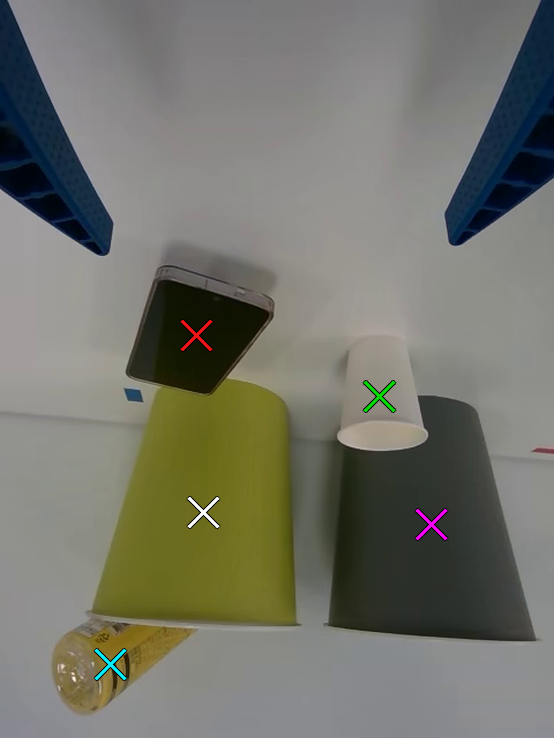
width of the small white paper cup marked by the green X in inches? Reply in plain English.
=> Something like 2.4 inches.
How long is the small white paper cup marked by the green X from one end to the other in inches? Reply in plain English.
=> Looks like 3.9 inches.
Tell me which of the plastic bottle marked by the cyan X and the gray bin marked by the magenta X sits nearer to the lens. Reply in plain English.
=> Should be the plastic bottle.
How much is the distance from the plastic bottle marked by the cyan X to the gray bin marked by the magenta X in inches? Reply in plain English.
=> About 11.5 inches.
